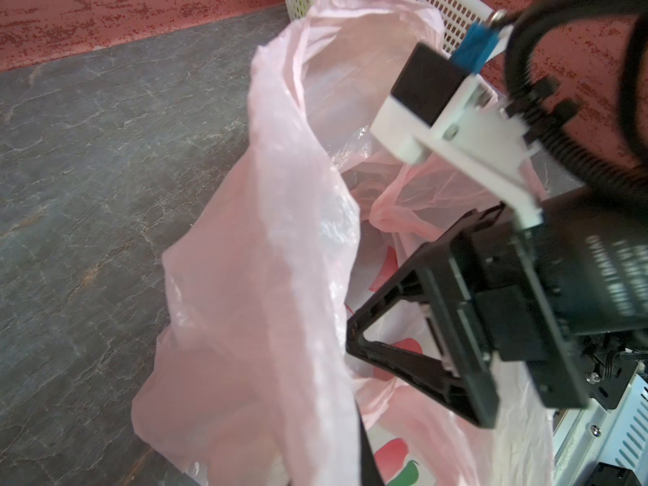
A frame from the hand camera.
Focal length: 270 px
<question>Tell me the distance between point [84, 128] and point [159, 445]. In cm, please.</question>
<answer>38.0 cm.</answer>
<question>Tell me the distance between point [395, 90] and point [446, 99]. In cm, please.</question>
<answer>2.2 cm.</answer>
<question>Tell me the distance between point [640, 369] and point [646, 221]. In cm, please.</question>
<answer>38.7 cm.</answer>
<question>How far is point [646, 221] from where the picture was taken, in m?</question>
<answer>0.087 m.</answer>
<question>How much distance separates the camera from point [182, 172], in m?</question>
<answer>0.365 m.</answer>
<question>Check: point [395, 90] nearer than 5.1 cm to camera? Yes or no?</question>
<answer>No.</answer>
